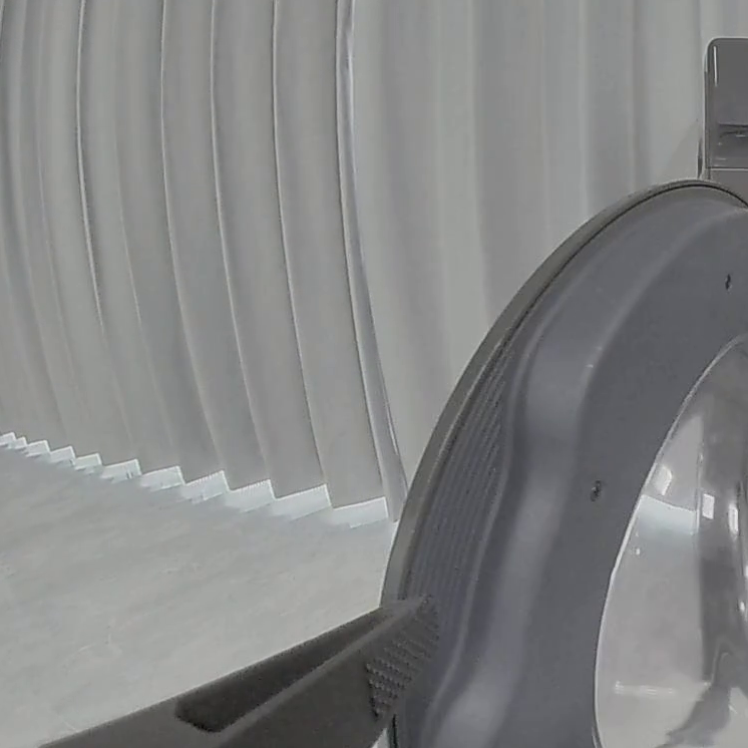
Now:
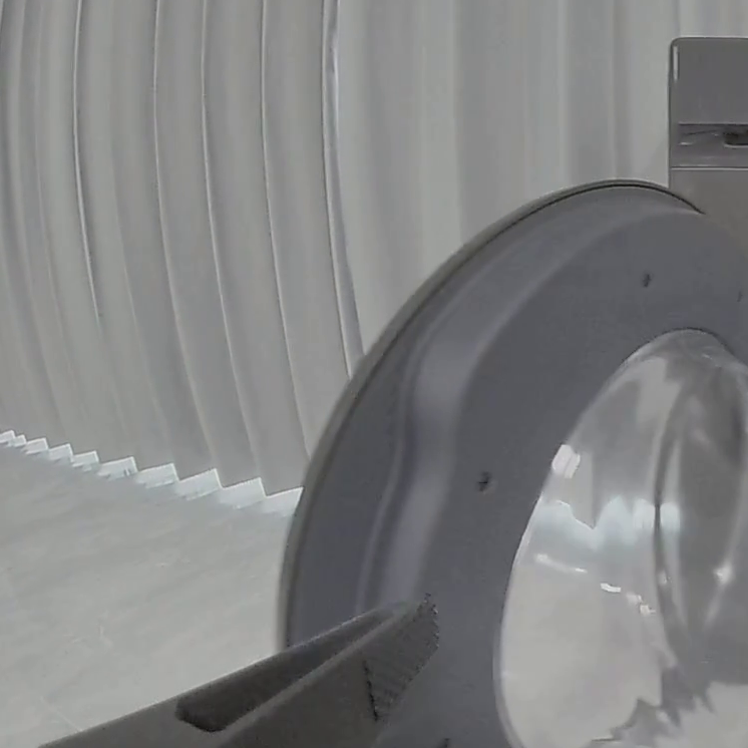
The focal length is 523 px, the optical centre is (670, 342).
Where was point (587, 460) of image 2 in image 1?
[679, 465]
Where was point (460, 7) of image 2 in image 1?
[479, 4]
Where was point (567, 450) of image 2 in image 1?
[662, 455]
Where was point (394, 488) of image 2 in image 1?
[501, 499]
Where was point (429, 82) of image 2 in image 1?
[447, 80]
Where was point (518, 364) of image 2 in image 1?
[627, 368]
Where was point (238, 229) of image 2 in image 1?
[247, 228]
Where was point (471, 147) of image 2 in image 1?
[490, 146]
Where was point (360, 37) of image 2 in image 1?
[375, 34]
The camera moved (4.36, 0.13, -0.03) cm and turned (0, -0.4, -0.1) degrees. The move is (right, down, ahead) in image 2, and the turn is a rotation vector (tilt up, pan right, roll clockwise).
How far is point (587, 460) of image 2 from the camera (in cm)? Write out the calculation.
Same point in image 1: (679, 465)
Lens distortion: small
With the camera's turn undone = (679, 465) rotated by (0, 0.4, 0.1) degrees = (682, 465)
Parallax in x = 682 − 587 = 95 px
Pixels from centre = 682 − 670 = 12 px
Depth = (focal length × move right − pixels from centre × move ahead) ÷ parallax = (523 × 4.36 − 12 × (-0.03)) ÷ 95 = (2280.28 − (-0.36)) ÷ 95 = 2280.64 ÷ 95 = 24.0 cm
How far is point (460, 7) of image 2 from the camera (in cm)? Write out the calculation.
Same point in image 1: (479, 4)
Lens distortion: too large to triangulate
Estimated depth ≈ 77.9 cm
